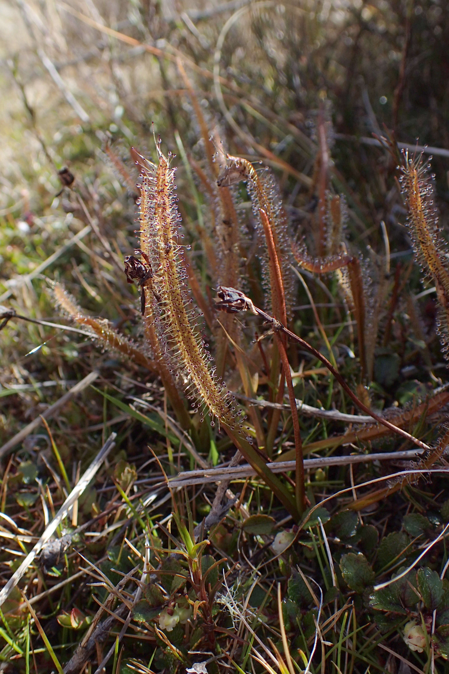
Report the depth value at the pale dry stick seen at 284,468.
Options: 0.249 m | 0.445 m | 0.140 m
0.140 m
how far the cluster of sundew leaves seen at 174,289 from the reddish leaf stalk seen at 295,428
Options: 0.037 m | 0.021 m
0.037 m
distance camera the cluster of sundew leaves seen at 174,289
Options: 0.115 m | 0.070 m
0.115 m
